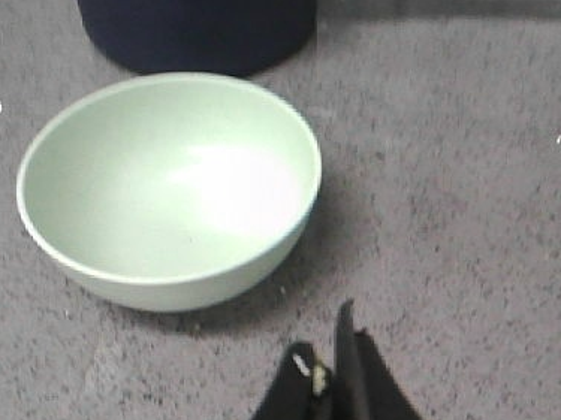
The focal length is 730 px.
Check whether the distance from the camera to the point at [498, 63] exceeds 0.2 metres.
yep

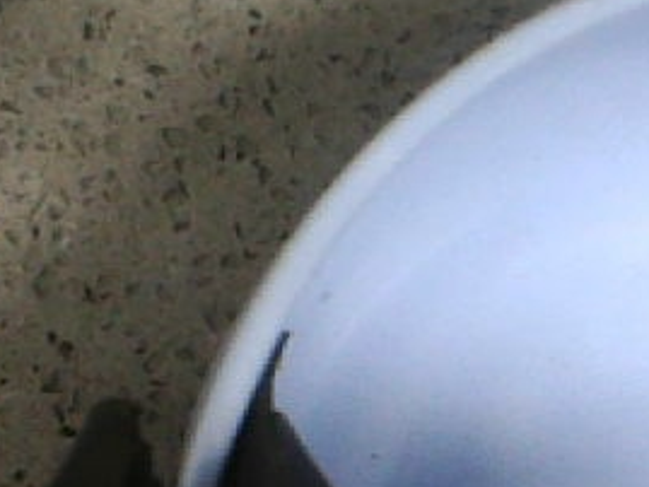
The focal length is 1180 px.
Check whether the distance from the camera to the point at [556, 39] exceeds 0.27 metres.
nope

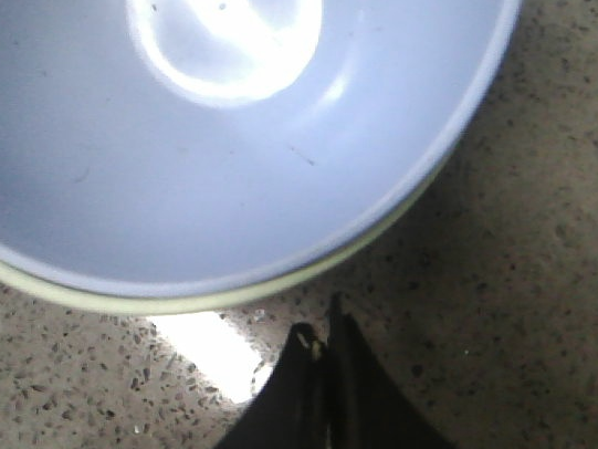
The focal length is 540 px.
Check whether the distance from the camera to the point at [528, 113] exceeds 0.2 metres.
nope

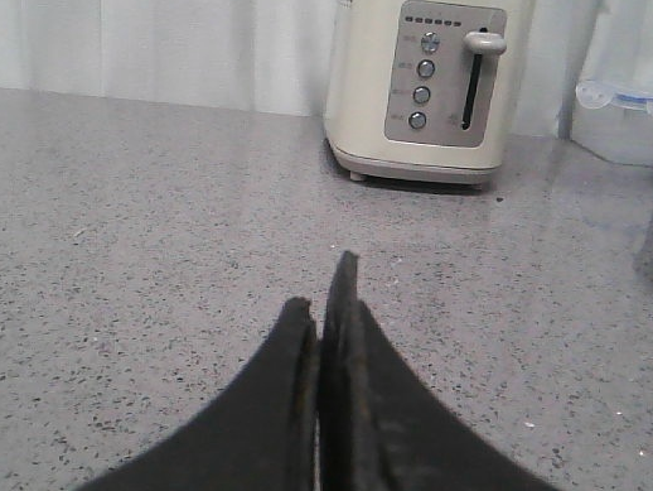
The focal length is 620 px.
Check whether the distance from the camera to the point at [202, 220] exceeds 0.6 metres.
nope

